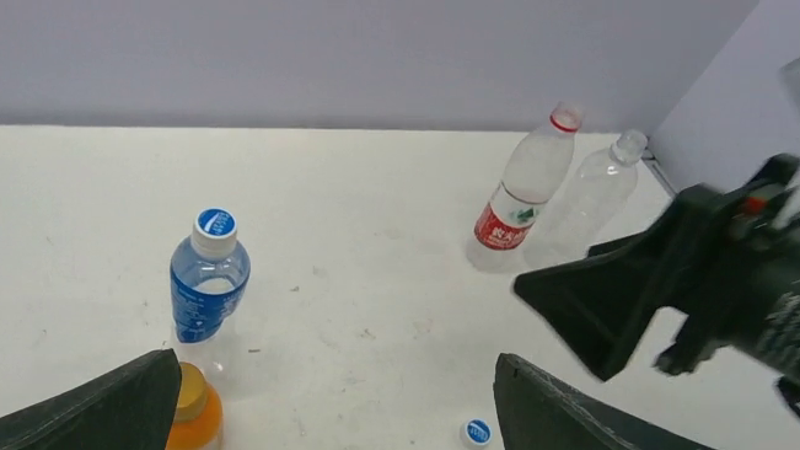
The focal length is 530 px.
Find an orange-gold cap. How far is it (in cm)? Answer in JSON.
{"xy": [192, 402], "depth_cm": 38.7}
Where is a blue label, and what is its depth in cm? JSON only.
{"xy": [202, 310], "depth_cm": 39.8}
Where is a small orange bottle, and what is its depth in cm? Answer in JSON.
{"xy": [194, 435], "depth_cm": 41.3}
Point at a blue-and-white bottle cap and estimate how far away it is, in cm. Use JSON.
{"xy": [477, 435], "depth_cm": 53.8}
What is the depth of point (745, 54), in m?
0.812
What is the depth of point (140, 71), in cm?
65.0
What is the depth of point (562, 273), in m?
0.280
